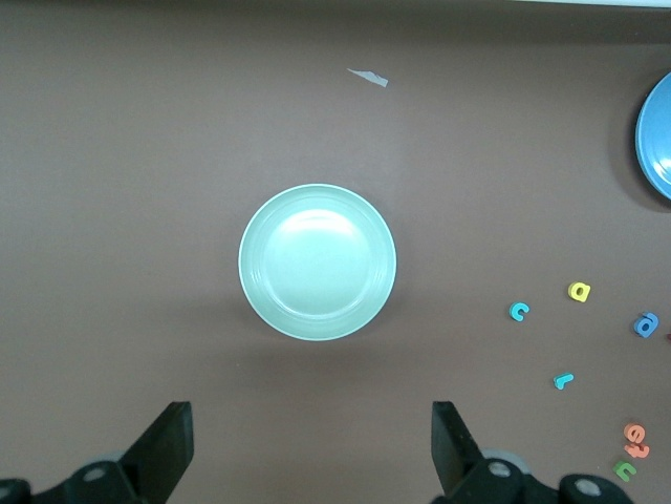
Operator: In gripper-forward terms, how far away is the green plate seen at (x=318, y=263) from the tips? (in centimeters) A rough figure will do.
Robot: Approx. 37 cm.
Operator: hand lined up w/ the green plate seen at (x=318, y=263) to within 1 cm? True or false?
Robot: False.
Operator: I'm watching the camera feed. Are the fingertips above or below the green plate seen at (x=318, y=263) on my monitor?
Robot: Below.
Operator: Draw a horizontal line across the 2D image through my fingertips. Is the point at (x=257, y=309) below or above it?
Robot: Above.
